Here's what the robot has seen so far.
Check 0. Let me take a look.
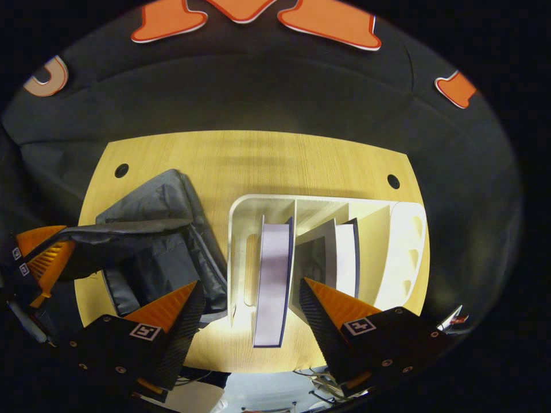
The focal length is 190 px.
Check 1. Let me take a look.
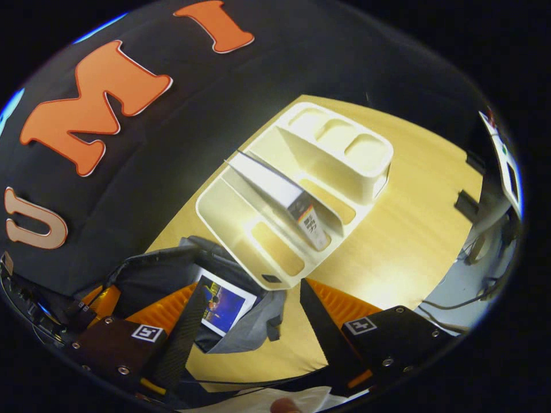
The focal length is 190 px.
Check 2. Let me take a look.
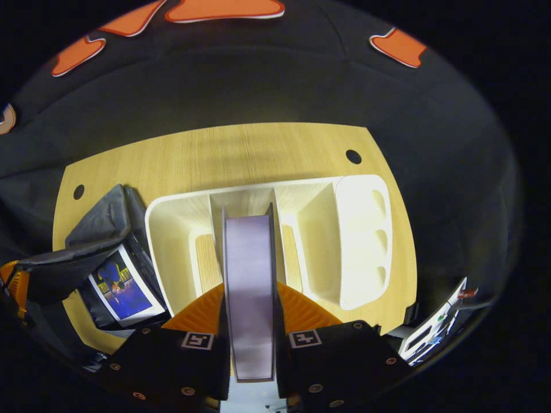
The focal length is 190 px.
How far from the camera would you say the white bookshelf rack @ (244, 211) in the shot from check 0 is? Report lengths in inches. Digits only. 11.2
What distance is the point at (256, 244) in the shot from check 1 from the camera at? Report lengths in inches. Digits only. 17.3
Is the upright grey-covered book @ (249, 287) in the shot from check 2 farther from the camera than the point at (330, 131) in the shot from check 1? No
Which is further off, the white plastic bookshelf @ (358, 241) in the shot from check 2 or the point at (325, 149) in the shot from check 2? point at (325, 149) in the shot from check 2
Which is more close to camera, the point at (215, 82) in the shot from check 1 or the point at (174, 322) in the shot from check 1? point at (174, 322) in the shot from check 1
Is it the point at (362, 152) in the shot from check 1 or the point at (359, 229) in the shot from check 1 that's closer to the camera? point at (362, 152) in the shot from check 1
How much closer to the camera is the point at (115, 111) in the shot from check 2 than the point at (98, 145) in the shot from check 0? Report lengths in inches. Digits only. 7.4
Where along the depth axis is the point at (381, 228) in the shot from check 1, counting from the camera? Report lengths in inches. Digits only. 14.0
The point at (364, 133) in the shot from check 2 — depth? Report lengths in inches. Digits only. 21.8
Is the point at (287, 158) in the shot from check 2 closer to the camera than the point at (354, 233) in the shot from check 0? No
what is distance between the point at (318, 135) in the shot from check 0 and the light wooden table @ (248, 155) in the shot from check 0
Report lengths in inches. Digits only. 10.2
